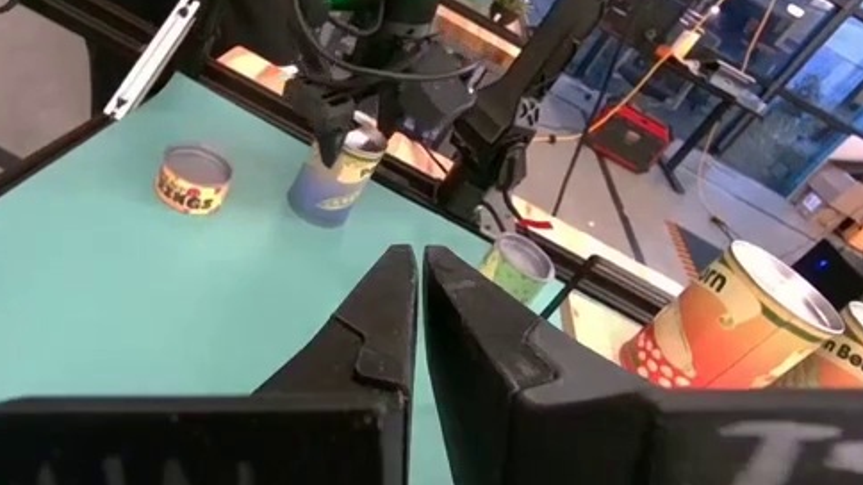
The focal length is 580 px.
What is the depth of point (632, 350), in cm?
36.4
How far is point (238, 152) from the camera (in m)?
0.627
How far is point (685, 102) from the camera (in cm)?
417.3
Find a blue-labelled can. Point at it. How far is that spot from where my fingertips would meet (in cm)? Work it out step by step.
Where the fingertips would meet: pixel (431, 278), depth ~ 10.9 cm
Blue-labelled can: pixel (325, 193), depth ~ 56.5 cm
Ahead = object depth - fingertip depth = 56.5 - 10.9 = 45.6 cm
Right of the fingertips ~ -5.9 cm
Down from the fingertips ~ -0.5 cm
Distance = sqrt(ahead**2 + right**2 + down**2) = sqrt(45.6**2 + (-5.9)**2 + (-0.5)**2) = 46.0 cm
